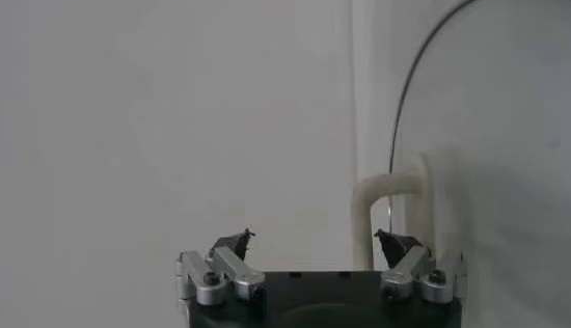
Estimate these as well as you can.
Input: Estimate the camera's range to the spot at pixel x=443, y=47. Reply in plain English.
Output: It's 22.8 centimetres away.
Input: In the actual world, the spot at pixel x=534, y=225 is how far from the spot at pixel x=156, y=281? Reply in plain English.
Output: Just about 53.5 centimetres.
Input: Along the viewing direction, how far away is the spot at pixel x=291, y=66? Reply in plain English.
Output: I'd say 51.7 centimetres.
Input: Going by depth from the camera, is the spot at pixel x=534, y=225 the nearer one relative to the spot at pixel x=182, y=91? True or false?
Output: True
